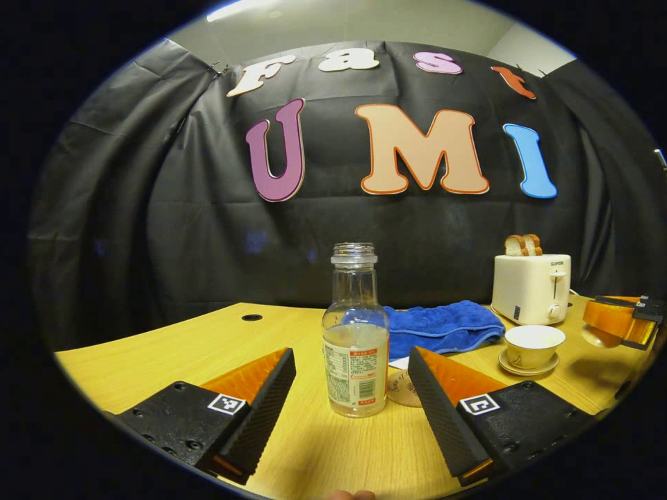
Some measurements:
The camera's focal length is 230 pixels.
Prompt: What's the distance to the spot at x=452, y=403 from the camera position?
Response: Maybe 0.066 m.

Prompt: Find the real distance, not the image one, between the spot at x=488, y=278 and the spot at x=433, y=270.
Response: Close to 0.162 m.

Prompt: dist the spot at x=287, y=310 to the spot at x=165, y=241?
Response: Somewhere around 0.496 m.

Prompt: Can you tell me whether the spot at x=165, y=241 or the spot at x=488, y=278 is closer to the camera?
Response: Closer: the spot at x=488, y=278

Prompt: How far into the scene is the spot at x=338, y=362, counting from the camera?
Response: 0.164 m, roughly.

